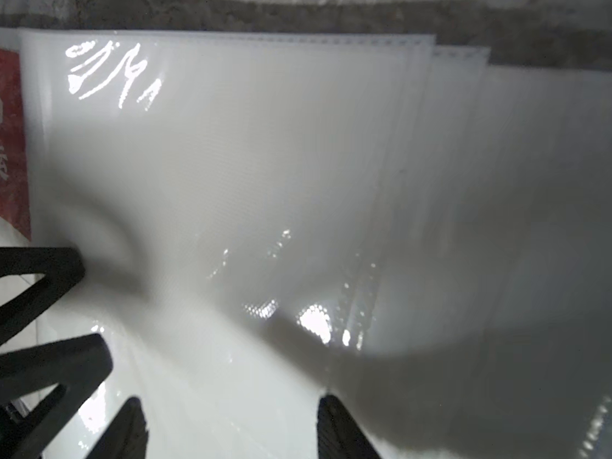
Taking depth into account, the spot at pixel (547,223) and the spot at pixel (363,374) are 0.055 m apart.
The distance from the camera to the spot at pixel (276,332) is 0.117 m.
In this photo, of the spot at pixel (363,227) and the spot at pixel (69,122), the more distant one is the spot at pixel (69,122).
